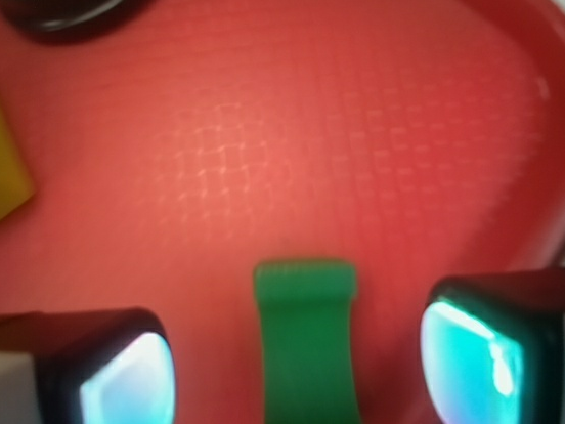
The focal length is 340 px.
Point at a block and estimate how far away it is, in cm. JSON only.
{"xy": [306, 352], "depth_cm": 10.4}
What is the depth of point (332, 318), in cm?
10.4
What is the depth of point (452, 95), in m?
0.136
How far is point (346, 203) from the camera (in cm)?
13.0
